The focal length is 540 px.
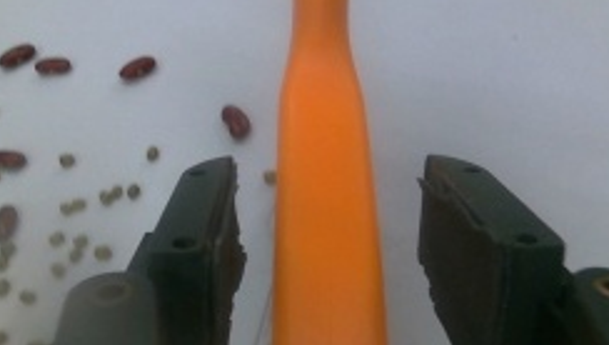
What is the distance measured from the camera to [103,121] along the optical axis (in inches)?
8.48

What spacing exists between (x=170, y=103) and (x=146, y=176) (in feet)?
0.115

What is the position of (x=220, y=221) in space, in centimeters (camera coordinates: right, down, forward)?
(-1.3, 0.7, 8.3)

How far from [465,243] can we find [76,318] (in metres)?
0.055

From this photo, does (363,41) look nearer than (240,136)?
No

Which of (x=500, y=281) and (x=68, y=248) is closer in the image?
(x=500, y=281)

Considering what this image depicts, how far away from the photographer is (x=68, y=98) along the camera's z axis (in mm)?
223

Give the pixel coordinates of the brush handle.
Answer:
[325, 56]

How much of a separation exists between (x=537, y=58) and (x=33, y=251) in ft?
0.686

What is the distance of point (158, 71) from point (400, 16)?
10.9cm

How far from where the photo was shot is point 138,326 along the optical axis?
63mm

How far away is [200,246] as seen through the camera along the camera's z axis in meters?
0.073

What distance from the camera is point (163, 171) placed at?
20.2 cm

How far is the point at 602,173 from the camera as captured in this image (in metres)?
0.197

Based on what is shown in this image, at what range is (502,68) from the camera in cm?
22.5

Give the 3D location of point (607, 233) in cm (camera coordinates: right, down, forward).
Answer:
(10.1, 2.0, 18.6)

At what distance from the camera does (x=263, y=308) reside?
173 millimetres

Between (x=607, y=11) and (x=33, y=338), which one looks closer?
(x=33, y=338)
